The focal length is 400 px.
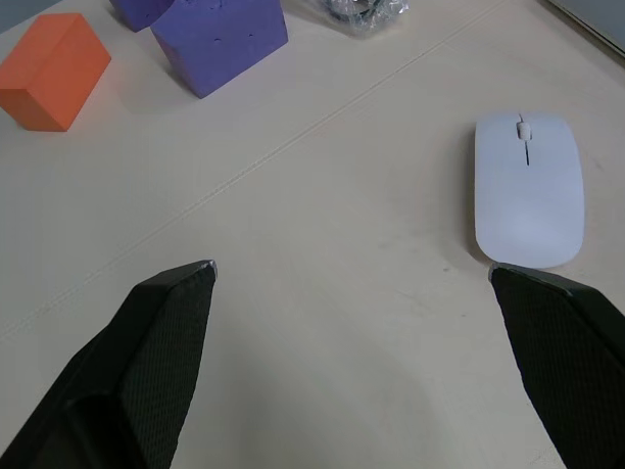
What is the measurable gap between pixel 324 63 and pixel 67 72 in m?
0.230

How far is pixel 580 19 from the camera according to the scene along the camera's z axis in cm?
30.1

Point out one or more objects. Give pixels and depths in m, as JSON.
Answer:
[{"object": "mouse", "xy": [529, 190], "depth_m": 0.230}]

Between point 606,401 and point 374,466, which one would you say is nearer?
point 606,401

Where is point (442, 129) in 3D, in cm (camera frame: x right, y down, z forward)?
(9.2, -7.5, 28.4)

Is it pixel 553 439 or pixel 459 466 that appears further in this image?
pixel 459 466

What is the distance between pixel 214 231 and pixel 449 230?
15.5cm

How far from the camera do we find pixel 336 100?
32.3cm

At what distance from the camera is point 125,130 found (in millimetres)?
363

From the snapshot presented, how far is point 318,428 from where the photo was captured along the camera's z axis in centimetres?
19.4

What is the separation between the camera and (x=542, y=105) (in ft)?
0.915

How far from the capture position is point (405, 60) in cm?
33.3

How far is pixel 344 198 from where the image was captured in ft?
0.886

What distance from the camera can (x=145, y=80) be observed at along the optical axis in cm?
39.7

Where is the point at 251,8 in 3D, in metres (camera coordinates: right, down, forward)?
(-0.050, -0.187, 0.330)

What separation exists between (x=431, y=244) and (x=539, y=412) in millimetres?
164

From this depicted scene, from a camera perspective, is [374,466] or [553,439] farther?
[374,466]

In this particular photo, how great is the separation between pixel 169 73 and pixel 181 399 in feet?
1.276
